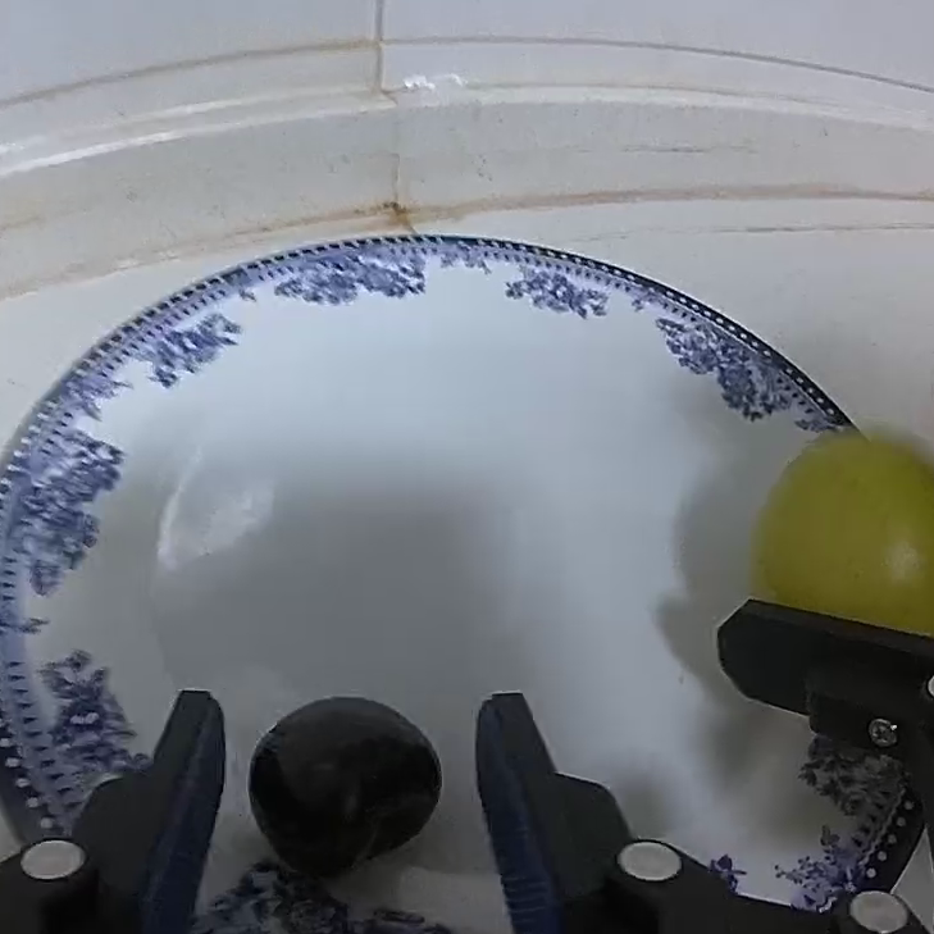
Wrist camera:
If an outpainting tool extended the scene outward past the dark round fruit at pixel <345, 787>, away from the green apple, which border would grow, left or right? Answer in JSON.

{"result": "left"}

When shrinking the frame from the left edge only, which survives the crop longest, the dark round fruit at pixel <345, 787> or the green apple? Answer in JSON.

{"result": "the green apple"}

To lose sight of the blue-and-white plate at pixel <130, 465> as quickly as possible by panning, which way should the camera go, left or right? Answer in JSON.

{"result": "right"}

